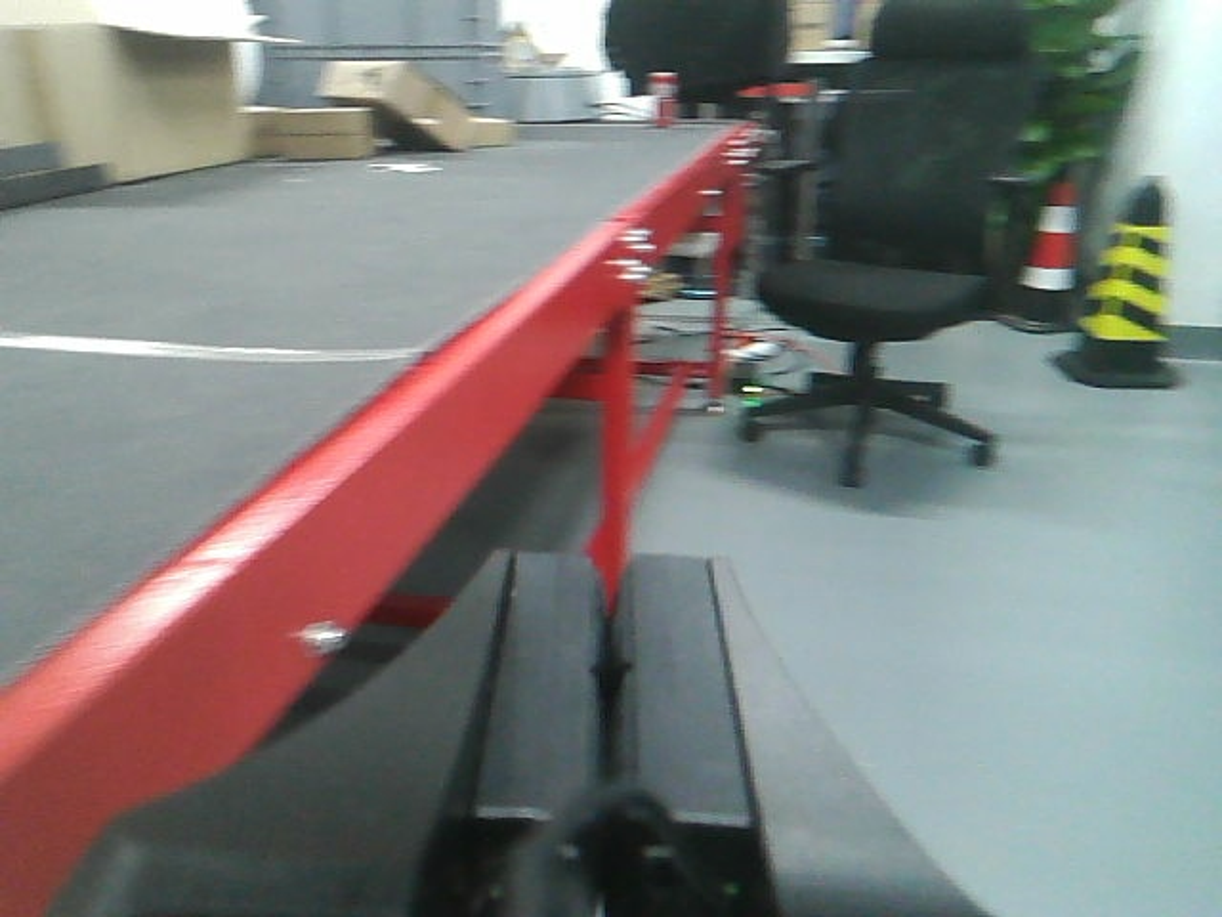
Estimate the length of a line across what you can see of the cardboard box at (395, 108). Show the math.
True size ≈ 17.7 cm
Opposite edges: (380, 132), (419, 71)
Size in pixels = √((419 - 380)² + (132 - 71)²) = 72 px
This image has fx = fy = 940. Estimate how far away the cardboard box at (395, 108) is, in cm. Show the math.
Distance = focal length × true size / size in pixels = 940 × 17.7 / 72 = 231.1 cm
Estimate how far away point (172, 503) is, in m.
0.464
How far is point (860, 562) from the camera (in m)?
1.976
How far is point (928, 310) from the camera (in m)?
2.187
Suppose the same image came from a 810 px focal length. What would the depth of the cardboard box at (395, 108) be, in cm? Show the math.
Distance = focal length × true size / size in pixels = 810 × 17.7 / 72 = 199.1 cm
